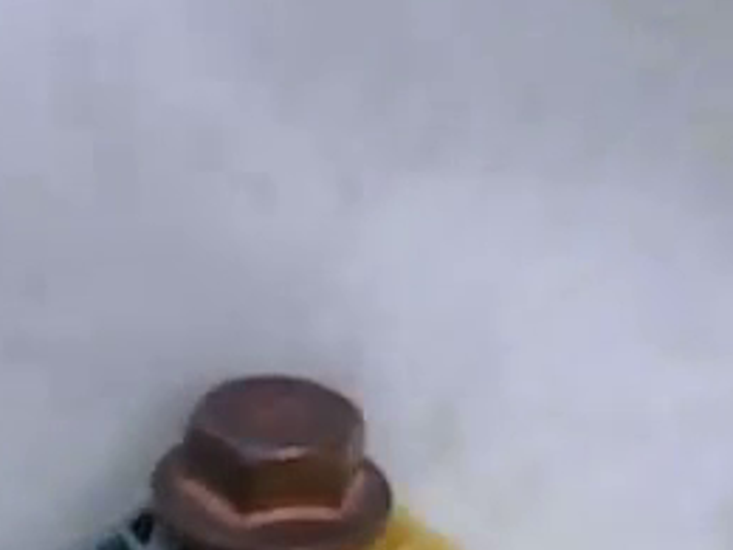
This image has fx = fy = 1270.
Estimate the distance between the camera and the copper bolt at column 269, row 480.
=> 11.5 cm
I'd like the distance from the camera to the point at column 449, row 111.
=> 13.5 cm
Work out how far the point at column 714, row 528 is from the camera's viewpoint.
=> 14.3 cm
How far is the point at column 528, row 184 from me, looking through this camera?
=> 13.6 cm
